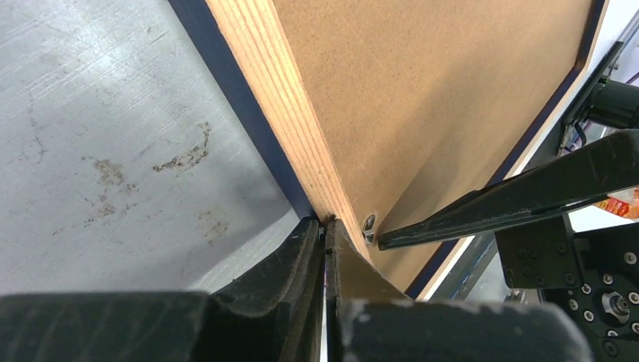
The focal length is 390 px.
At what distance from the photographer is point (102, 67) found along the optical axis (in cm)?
8.7

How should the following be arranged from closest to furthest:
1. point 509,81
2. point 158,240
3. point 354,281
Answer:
point 354,281
point 158,240
point 509,81

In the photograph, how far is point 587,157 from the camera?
0.157 metres

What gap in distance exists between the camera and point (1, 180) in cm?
8.3

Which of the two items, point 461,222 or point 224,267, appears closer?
point 224,267

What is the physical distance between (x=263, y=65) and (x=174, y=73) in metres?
0.023

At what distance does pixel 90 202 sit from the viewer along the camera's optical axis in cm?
9.8

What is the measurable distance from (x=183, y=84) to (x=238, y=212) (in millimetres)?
51

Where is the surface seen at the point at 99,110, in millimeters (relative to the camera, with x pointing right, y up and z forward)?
(-51, 16, 91)

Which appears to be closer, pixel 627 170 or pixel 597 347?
pixel 627 170

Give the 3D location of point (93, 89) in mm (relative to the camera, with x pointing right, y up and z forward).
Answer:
(-50, 20, 88)

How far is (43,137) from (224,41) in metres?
0.045

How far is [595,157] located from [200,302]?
173mm

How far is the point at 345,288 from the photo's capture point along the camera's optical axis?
0.262 ft

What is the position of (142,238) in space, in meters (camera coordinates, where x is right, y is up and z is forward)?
(-0.051, -0.017, 0.114)

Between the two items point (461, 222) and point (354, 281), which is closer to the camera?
point (354, 281)

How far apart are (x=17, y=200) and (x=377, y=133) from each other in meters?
0.128

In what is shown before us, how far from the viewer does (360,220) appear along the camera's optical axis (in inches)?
7.53

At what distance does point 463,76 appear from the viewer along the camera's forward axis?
8.31 inches

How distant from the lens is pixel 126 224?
0.108 m

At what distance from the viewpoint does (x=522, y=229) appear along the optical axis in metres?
0.208

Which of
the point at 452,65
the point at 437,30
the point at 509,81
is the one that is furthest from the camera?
the point at 509,81

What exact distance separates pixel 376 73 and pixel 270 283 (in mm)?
103
